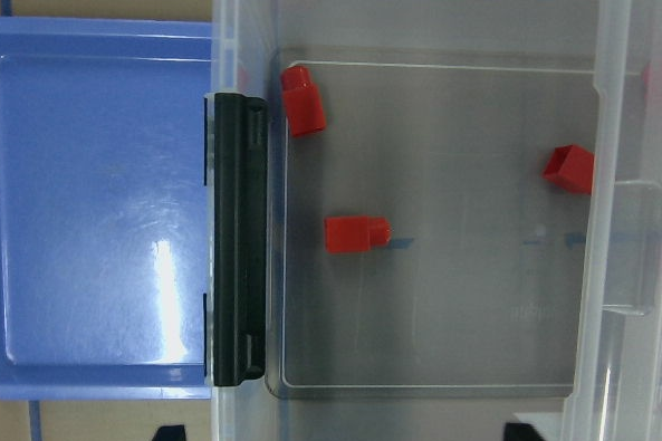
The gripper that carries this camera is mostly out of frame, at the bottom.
Q1. Which one are the fingertips closer to: the black latch at x=241, y=115 or the blue tray at x=79, y=191?
A1. The black latch.

